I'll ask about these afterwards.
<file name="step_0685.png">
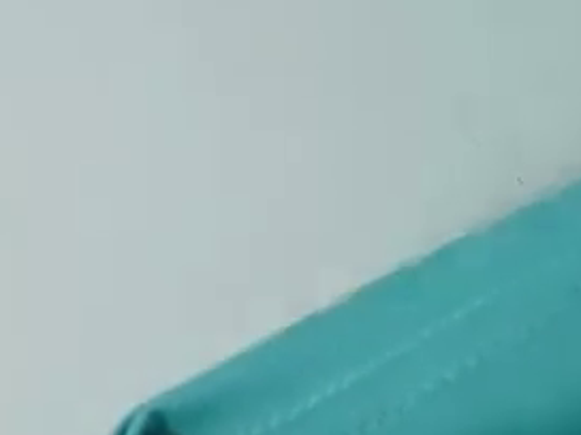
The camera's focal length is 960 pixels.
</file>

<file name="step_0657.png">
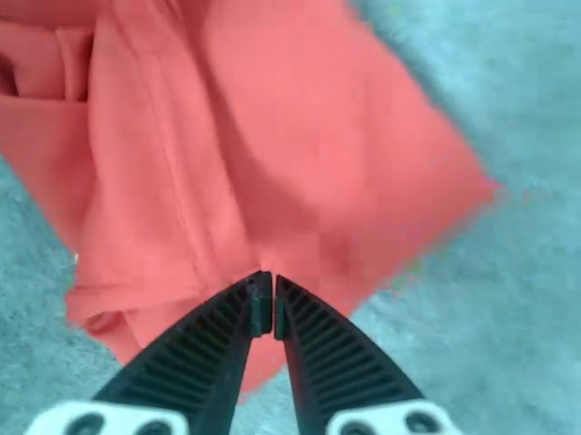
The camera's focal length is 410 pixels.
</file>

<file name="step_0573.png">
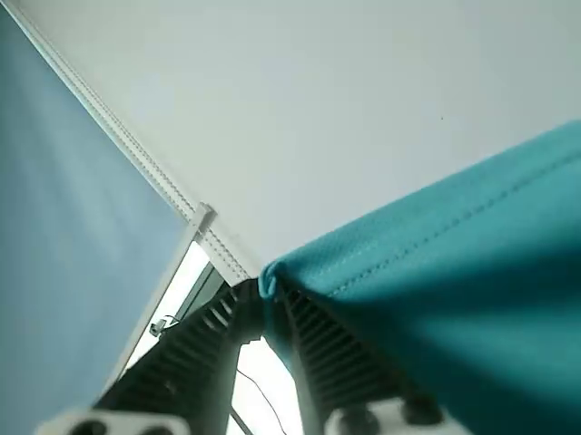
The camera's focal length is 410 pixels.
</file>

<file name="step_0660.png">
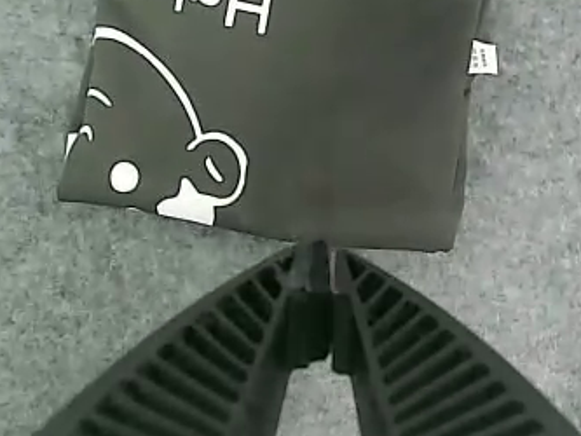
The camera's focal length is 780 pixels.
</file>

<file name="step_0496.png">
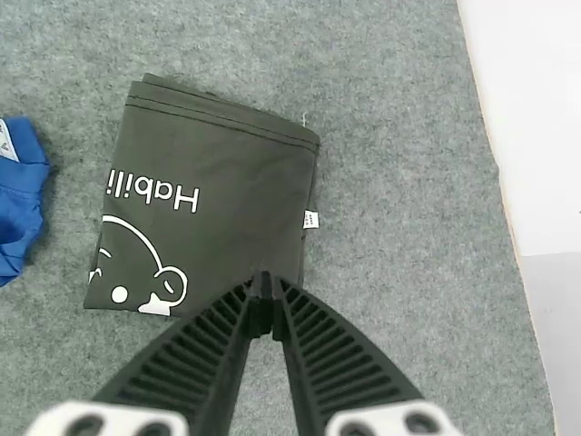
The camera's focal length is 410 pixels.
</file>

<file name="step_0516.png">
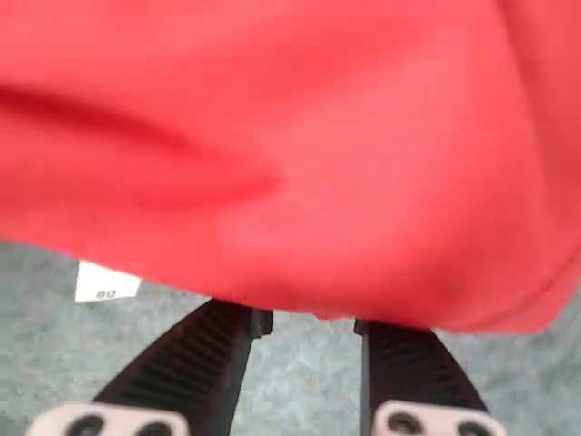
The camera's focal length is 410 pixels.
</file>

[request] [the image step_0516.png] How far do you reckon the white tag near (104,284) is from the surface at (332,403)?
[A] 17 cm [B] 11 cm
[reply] [B] 11 cm
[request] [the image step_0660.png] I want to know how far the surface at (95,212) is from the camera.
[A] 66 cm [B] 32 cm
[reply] [B] 32 cm
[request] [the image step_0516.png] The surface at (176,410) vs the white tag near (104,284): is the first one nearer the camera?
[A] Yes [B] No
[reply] [A] Yes
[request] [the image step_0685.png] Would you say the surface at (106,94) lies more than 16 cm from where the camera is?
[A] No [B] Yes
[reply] [B] Yes
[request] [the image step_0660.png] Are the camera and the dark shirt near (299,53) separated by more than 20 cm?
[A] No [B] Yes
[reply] [B] Yes
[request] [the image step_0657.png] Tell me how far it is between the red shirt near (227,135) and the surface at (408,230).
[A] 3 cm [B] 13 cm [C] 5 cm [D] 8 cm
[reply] [D] 8 cm
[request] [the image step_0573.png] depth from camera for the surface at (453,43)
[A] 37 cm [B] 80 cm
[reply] [A] 37 cm
